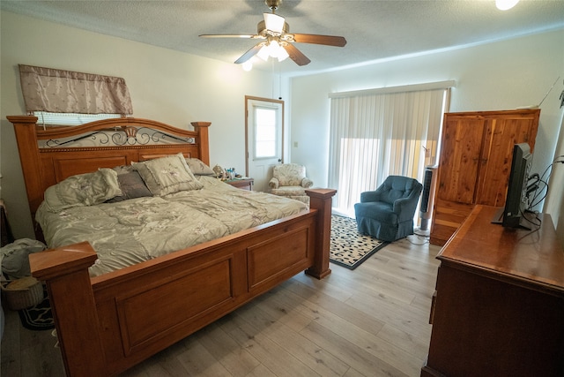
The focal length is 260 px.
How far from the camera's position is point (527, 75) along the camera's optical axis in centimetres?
304

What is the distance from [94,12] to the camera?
8.05ft

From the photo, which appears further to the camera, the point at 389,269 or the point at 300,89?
the point at 300,89

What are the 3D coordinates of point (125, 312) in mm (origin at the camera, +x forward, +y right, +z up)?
(1479, -876, -691)

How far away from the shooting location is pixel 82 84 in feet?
9.57

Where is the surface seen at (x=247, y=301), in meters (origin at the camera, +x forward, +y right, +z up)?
(2.11, -0.28, -0.90)

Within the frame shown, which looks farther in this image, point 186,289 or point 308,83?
point 308,83

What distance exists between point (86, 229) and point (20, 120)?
4.99ft

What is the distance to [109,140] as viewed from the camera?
10.5 ft

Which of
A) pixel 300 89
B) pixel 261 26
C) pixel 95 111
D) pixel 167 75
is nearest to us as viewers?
pixel 261 26

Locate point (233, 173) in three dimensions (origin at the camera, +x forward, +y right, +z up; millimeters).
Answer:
(4383, -798, 249)

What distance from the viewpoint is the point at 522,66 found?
10.0ft

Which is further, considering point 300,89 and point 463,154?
point 300,89

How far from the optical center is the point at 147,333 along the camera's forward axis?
62.5 inches

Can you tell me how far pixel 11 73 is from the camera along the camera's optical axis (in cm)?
257

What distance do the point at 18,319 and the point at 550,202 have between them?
490 centimetres

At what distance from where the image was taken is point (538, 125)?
3000 mm

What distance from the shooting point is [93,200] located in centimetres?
248

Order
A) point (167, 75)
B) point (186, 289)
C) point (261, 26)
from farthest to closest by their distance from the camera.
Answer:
point (167, 75) > point (261, 26) > point (186, 289)

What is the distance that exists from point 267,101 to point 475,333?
4.50 metres

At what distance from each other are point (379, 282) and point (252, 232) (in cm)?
146

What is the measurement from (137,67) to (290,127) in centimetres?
300

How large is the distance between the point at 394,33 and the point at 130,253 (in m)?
3.20
